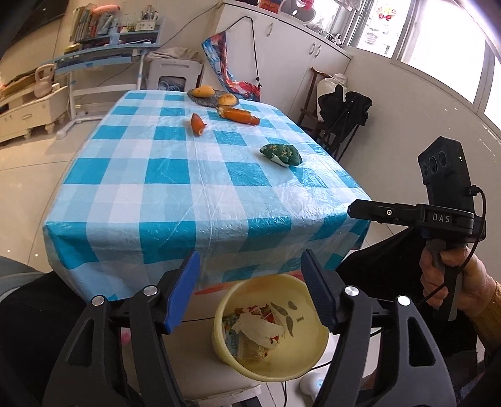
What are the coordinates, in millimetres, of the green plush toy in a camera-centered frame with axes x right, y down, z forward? [52, -81, 306]
